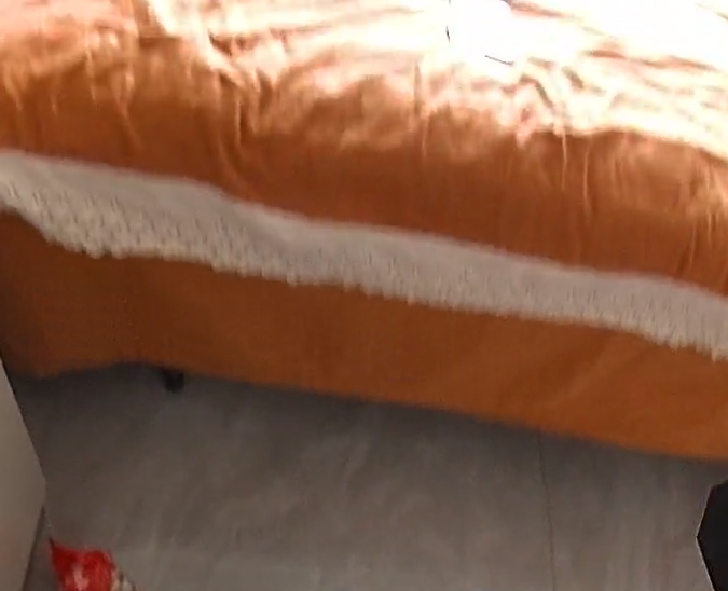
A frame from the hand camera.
Please compare point (327, 519) and point (121, 201) and say which is nearer to the camera.
point (121, 201)
Camera-to-point (282, 175) range?
578 millimeters
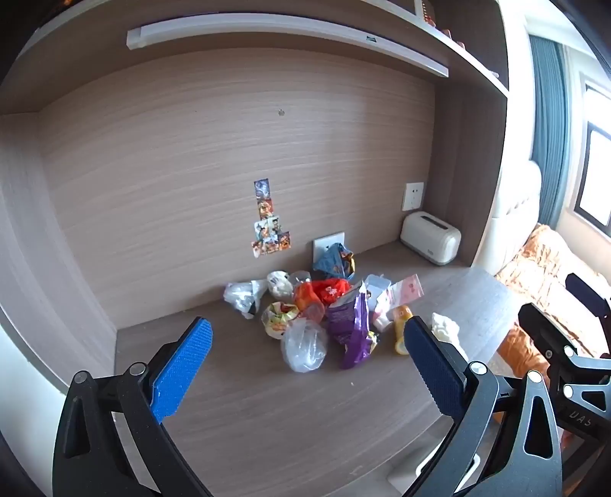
Please compare point (212, 217) and point (183, 147) and say which is nearer to the camera.
point (183, 147)
Camera-to-point (400, 268) range?
584 millimeters
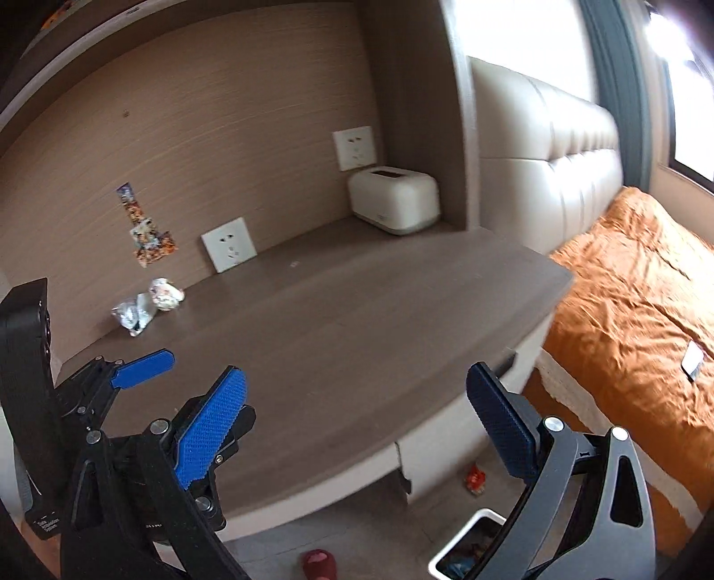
Please compare point (224, 470) and point (421, 69) and say which is nearer to the camera.
point (224, 470)
Camera-to-point (289, 440) range?
211 millimeters
